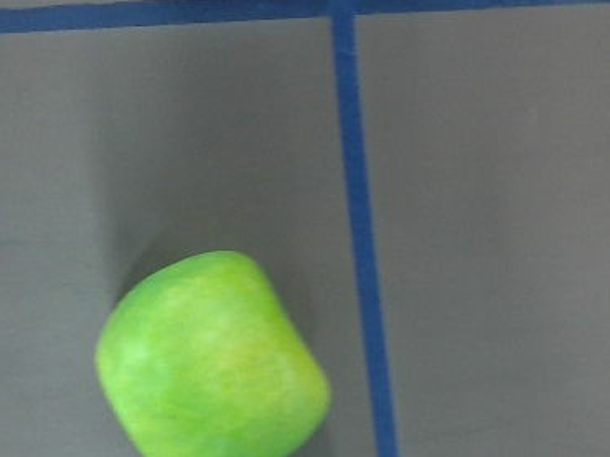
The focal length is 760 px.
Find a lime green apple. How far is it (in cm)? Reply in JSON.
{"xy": [216, 388], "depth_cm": 24.6}
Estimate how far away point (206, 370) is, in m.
0.246
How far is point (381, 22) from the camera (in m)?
0.321
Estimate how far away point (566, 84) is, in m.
0.339
